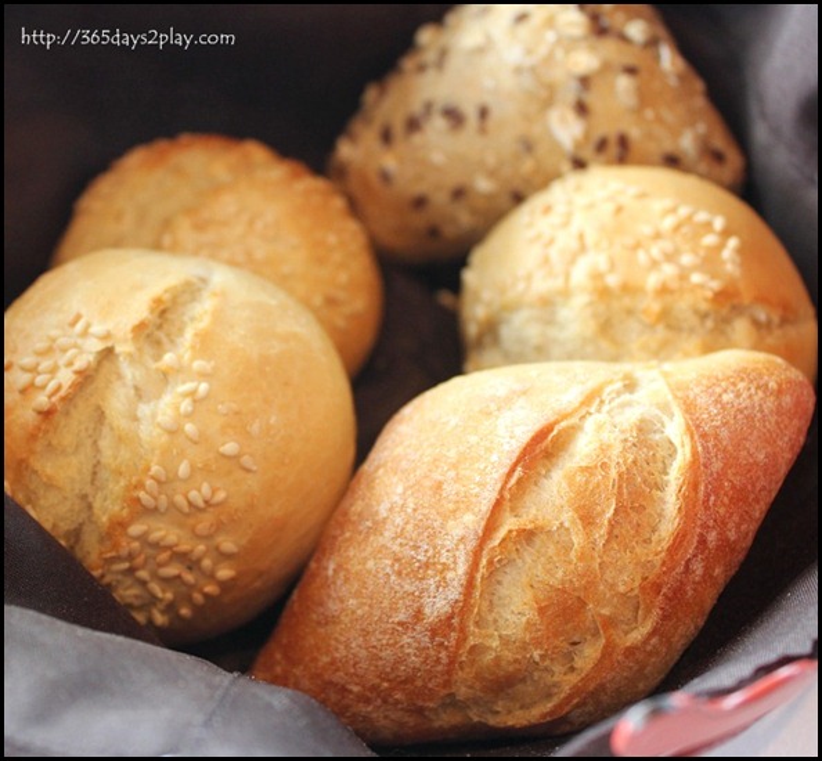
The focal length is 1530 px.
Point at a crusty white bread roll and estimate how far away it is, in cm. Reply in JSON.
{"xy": [536, 545], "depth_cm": 26.4}
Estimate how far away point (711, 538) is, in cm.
26.8
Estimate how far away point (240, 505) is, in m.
0.278
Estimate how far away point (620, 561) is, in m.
0.263
